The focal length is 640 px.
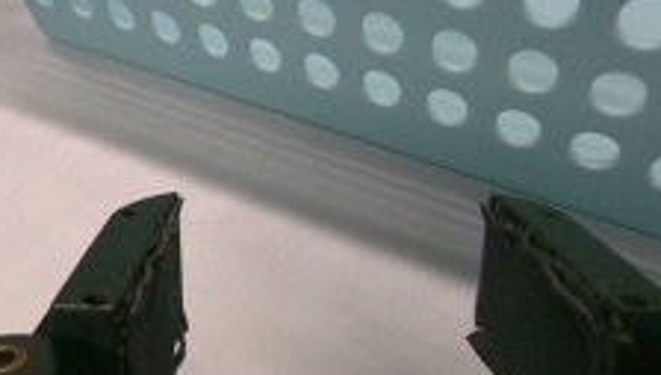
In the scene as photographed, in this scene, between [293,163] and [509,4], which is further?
[293,163]

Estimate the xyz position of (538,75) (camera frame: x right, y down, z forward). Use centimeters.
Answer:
(3.8, -2.1, 12.2)

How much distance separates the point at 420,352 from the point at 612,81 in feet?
0.203

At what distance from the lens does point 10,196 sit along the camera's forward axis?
0.522 feet

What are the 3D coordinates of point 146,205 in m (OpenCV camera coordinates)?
(-0.028, 0.003, 0.094)

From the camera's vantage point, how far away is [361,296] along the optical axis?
13.8 cm

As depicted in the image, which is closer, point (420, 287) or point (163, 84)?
point (420, 287)

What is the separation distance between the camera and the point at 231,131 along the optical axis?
170mm

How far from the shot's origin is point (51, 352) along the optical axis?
0.065m

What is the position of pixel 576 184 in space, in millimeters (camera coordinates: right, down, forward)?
(51, -1, 139)

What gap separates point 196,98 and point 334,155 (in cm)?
4.5

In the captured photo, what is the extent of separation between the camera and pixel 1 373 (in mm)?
61

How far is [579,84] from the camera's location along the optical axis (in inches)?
4.71

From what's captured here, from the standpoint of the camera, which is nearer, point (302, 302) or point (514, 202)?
point (514, 202)

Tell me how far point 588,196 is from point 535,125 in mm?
21

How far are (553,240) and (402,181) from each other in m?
0.072

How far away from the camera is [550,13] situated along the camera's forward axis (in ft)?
0.365

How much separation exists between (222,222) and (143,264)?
0.241ft

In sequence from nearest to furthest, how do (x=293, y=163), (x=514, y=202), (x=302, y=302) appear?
(x=514, y=202) → (x=302, y=302) → (x=293, y=163)

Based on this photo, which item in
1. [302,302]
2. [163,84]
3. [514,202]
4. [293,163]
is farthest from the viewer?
[163,84]

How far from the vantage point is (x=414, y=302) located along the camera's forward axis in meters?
0.137

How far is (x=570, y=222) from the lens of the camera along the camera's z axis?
0.303 feet

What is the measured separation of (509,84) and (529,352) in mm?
58
